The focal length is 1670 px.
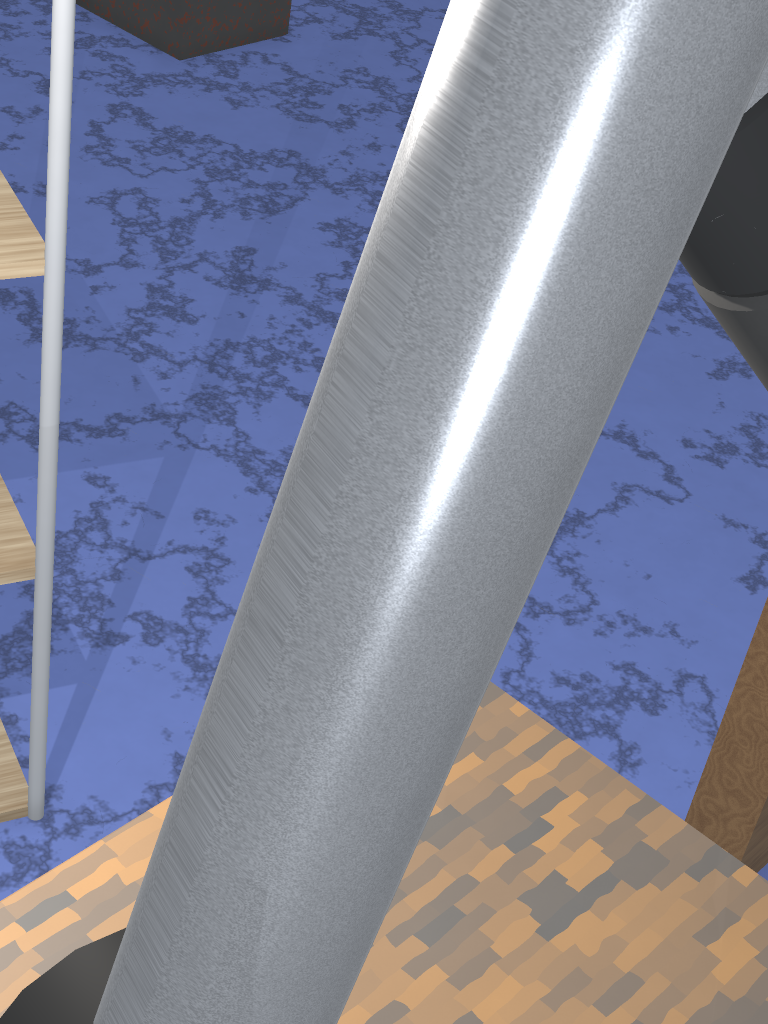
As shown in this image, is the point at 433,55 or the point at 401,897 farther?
the point at 401,897

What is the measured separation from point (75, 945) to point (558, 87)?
1.810 feet

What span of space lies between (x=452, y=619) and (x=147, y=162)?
267.8 cm

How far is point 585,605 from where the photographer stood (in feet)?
6.906

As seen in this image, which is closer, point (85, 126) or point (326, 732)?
point (326, 732)

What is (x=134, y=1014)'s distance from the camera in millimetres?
421

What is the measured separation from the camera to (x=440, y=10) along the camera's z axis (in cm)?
374.5

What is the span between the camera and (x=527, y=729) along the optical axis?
90.4 centimetres

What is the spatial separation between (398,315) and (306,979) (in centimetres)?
17.1

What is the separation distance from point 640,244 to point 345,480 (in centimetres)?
7.7

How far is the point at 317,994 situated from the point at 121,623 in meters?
1.568

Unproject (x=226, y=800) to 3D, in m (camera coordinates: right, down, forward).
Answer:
(-0.036, 0.066, 0.383)

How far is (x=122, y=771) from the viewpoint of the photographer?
1763mm

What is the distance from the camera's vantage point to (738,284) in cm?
46.0

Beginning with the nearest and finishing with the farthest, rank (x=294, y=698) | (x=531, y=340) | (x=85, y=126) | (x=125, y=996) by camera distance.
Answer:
(x=531, y=340)
(x=294, y=698)
(x=125, y=996)
(x=85, y=126)

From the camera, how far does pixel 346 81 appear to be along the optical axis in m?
3.340

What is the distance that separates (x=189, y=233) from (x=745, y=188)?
7.767ft

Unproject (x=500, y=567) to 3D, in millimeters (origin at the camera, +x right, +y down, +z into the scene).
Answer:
(24, 12, 349)

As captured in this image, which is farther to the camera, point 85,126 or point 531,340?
point 85,126

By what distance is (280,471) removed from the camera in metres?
2.239

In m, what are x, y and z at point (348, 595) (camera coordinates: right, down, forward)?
(-0.007, 0.018, 0.350)

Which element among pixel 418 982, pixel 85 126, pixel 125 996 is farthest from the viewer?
pixel 85 126

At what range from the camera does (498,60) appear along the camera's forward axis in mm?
302
